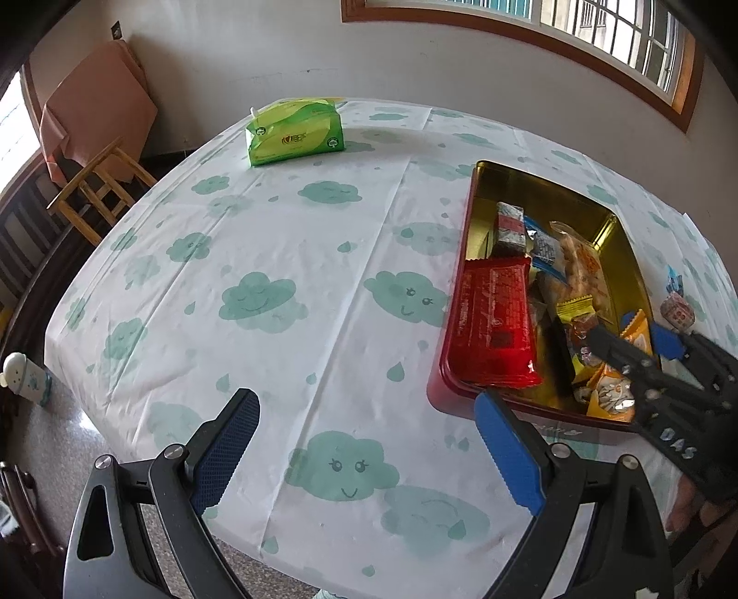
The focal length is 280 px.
(1) In this picture, how far from the camera is point 368,330, in cm?
Solution: It's roughly 20.1 cm from the lens.
(2) Point 347,88 closer than 200 cm to the lens? Yes or no?
Solution: yes
(3) Compute the depth of point 440,228 in camera coordinates. Give it in cm.
Solution: Depth: 25.4 cm.
(4) At what distance from the camera does point 386,129 appear, in cm?
Solution: I'd say 38.6 cm.
(5) distance from camera to point 304,152, in cm?
Solution: 33.1 cm from the camera.
(6) Tell me the distance from the viewpoint to point 472,306. Give it in cm.
Solution: It's roughly 18.0 cm from the lens.
